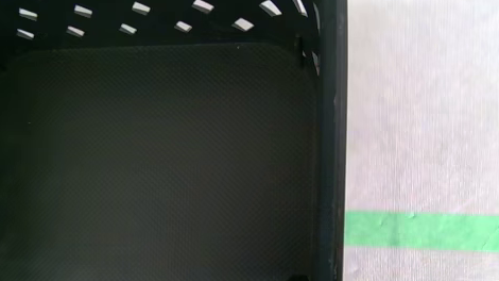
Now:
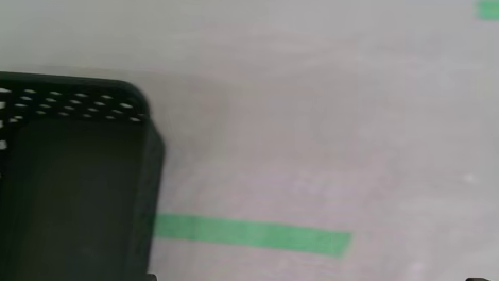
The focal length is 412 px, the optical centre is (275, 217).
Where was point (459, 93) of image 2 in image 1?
out of view
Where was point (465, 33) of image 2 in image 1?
out of view
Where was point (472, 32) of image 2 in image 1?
out of view
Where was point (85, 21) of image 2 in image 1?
out of view
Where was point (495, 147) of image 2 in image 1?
out of view
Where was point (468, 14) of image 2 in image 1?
out of view
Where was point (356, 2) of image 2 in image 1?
out of view
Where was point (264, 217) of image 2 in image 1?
out of view
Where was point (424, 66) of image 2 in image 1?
out of view
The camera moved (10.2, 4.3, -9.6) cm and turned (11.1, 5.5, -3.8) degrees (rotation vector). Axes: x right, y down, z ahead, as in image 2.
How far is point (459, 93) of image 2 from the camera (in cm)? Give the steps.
In image 1: out of view, so can't triangulate
Estimated depth ≈ 32.9 cm
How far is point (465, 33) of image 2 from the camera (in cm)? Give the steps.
In image 1: out of view, so can't triangulate
Estimated depth ≈ 33.9 cm
